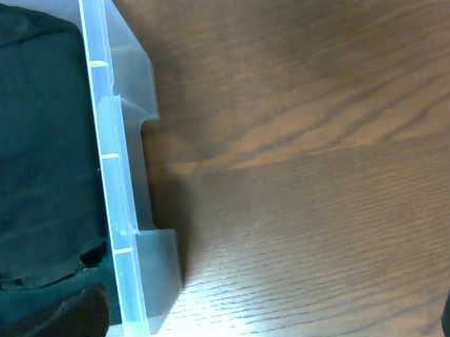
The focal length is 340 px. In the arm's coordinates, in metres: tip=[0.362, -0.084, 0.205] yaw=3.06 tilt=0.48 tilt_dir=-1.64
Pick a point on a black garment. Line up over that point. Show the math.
Black garment: at (24, 232)
Where the gripper would land: (277, 239)
Gap right in the image ≈ -0.175 m
Gap up in the image ≈ 0.011 m
Image right, in the arm's axes = (cos(yaw), sin(yaw)) = (cos(3.06), sin(3.06)) = (-0.997, 0.082)
Image up, in the arm's axes = (-sin(yaw), cos(yaw)) = (-0.082, -0.997)
Move = gap right × image right + gap up × image up = -0.175 × (-0.997, 0.082) + 0.011 × (-0.082, -0.997) = (0.174, -0.025) m
Target = tip + move = (0.362, -0.084) + (0.174, -0.025) = (0.536, -0.109) m
Length of the move = √(0.174² + (-0.025)²) = 0.176 m
Lined up before the move (within 0.02 m)? 0.176 ≥ 0.02, so no
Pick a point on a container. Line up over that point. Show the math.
Container: at (118, 148)
Where the gripper would land: (277, 239)
Gap right in the image ≈ -0.087 m
Gap up in the image ≈ 0.061 m
Image right, in the arm's axes = (cos(yaw), sin(yaw)) = (cos(3.06), sin(3.06)) = (-0.997, 0.082)
Image up, in the arm's axes = (-sin(yaw), cos(yaw)) = (-0.082, -0.997)
Move = gap right × image right + gap up × image up = -0.087 × (-0.997, 0.082) + 0.061 × (-0.082, -0.997) = (0.082, -0.068) m
Target = tip + move = (0.362, -0.084) + (0.082, -0.068) = (0.444, -0.152) m
Length of the move = √(0.082² + (-0.068)²) = 0.107 m
Lined up before the move (within 0.02 m)? 0.107 ≥ 0.02, so no
